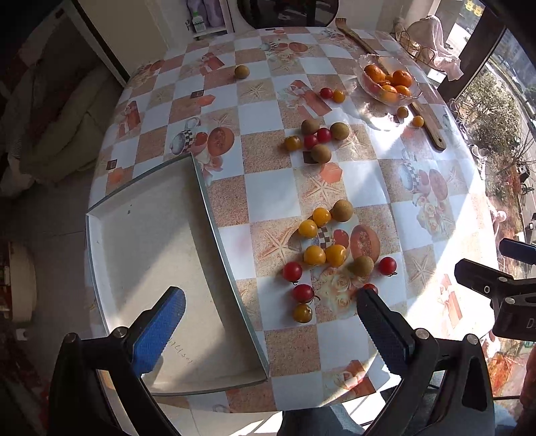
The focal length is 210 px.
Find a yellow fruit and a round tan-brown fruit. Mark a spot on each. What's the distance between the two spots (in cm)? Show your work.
Yellow fruit: pixel (313, 255), depth ≈ 21.9 cm
Round tan-brown fruit: pixel (343, 211), depth ≈ 22.5 cm
Offset across the image ≈ 6.1 cm
Depth offset = 22.5 − 21.9 = 0.6 cm
Straight-line distance = √(offset across the image² + depth offset²) = √(6.1² + 0.6²) = 6.1 cm
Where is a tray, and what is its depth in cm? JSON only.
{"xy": [153, 236], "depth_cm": 25.2}
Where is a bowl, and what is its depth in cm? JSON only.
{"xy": [373, 88], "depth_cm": 25.0}
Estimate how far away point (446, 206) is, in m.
0.235
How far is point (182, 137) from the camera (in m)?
0.286
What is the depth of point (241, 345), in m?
0.221
